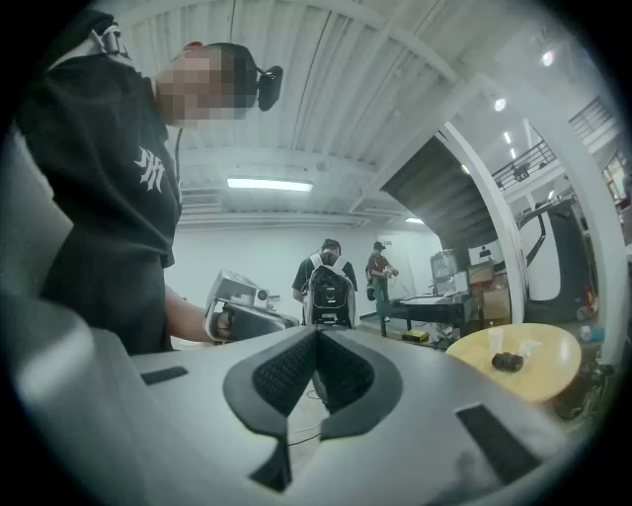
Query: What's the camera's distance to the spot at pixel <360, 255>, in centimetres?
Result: 354.9 cm.
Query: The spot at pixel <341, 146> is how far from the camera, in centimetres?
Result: 178.5 cm.
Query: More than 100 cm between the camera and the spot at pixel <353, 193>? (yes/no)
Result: Yes.
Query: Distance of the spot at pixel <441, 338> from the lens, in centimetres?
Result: 118.6 cm.
